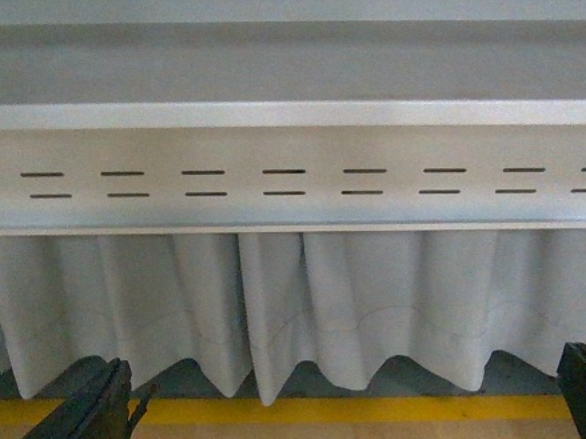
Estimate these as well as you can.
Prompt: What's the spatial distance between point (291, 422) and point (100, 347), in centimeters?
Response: 31.5 cm.

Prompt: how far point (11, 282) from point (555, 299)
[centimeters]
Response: 72.5 cm.

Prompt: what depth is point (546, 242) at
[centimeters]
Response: 70.7 cm.

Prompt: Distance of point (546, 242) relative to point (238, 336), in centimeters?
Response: 43.7 cm.

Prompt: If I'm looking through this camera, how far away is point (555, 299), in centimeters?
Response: 71.0 cm.

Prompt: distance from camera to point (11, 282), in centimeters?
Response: 69.0 cm.

